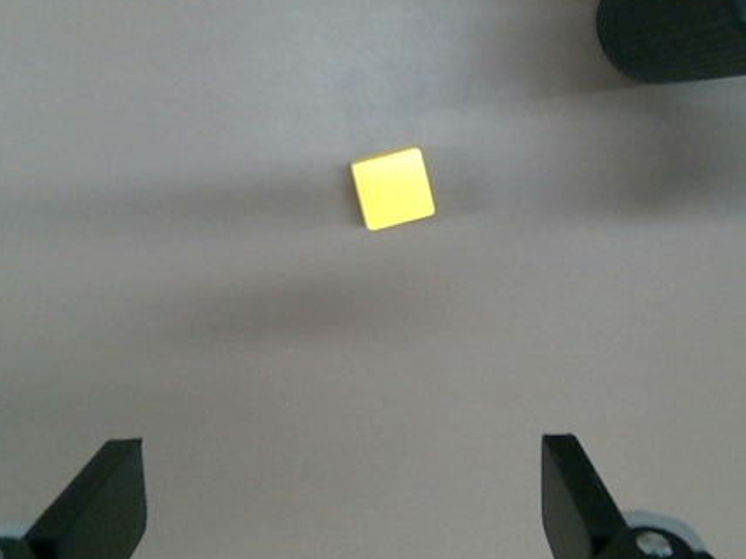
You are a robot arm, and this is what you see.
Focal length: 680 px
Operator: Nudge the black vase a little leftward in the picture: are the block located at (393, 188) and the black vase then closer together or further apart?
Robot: Closer together
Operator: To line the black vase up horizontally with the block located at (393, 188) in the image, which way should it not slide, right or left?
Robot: Right
